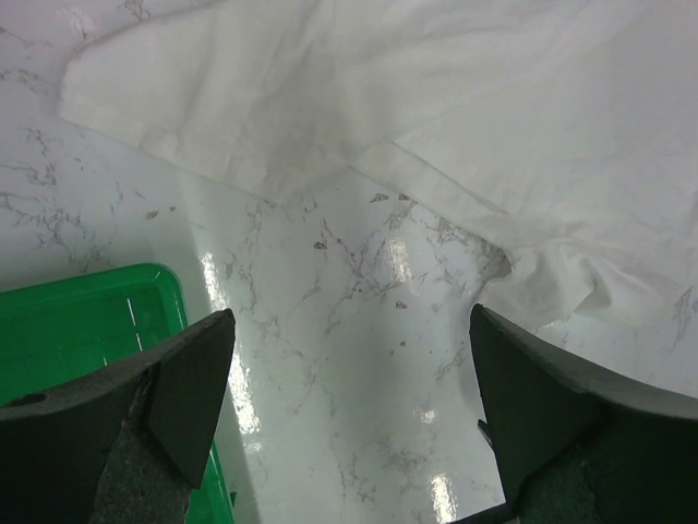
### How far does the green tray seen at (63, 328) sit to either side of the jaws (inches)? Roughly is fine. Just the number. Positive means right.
-8

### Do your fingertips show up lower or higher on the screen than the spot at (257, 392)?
Higher

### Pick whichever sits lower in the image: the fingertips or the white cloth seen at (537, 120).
The fingertips

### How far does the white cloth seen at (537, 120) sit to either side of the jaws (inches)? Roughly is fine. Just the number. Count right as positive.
+6

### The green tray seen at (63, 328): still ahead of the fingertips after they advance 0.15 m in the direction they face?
No

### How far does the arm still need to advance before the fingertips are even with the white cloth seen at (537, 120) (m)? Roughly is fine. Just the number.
0.26

